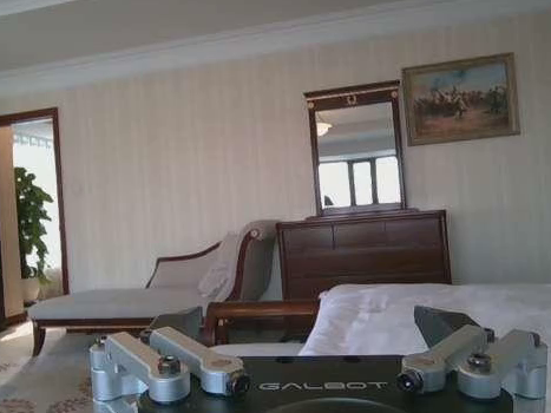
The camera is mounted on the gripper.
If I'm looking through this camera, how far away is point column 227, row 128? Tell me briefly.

In this image, the depth of point column 227, row 128 is roughly 3.836 m.

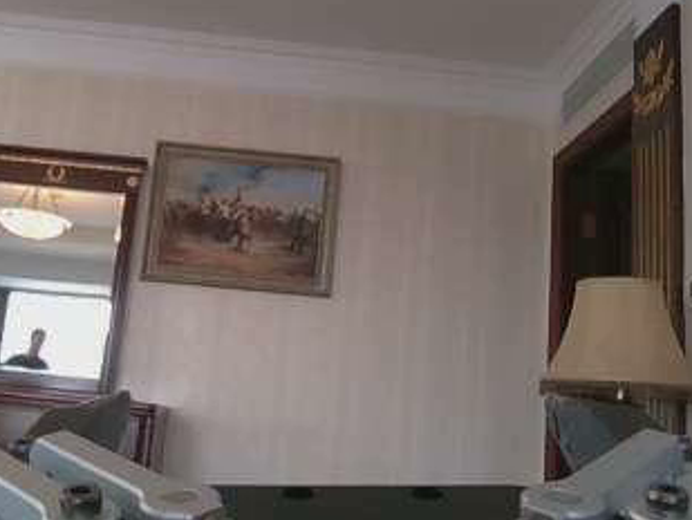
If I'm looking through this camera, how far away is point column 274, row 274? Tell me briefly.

In this image, the depth of point column 274, row 274 is roughly 3.625 m.

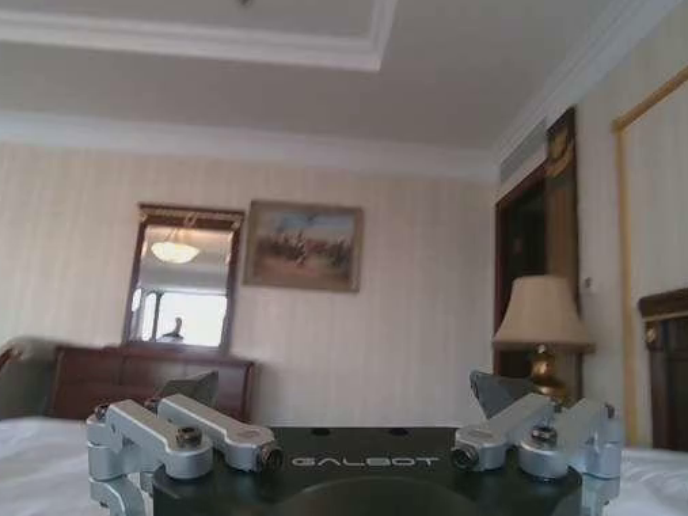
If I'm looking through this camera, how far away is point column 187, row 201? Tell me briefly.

In this image, the depth of point column 187, row 201 is roughly 3.644 m.

